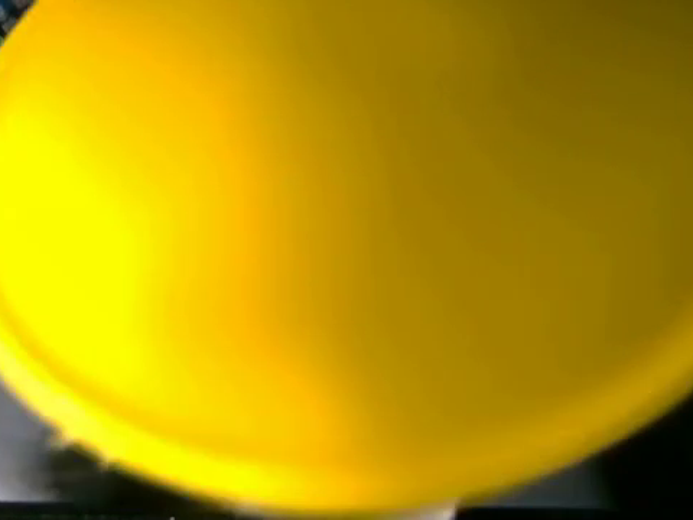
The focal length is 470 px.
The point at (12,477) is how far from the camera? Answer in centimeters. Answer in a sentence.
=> In this image, the depth of the point at (12,477) is roughly 22.1 cm.
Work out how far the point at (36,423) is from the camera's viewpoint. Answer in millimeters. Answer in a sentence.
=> The camera sees the point at (36,423) at a depth of 232 mm.
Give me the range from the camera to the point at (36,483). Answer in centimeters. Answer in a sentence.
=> From the lens, the point at (36,483) is about 21.9 cm away.
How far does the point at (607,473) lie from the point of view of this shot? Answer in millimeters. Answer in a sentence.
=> The range from the camera to the point at (607,473) is 203 mm.
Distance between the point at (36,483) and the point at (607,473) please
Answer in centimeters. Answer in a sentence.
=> In the real scene, the point at (36,483) and the point at (607,473) are separated by 25.7 cm, point to point.
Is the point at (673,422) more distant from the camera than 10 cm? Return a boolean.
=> True
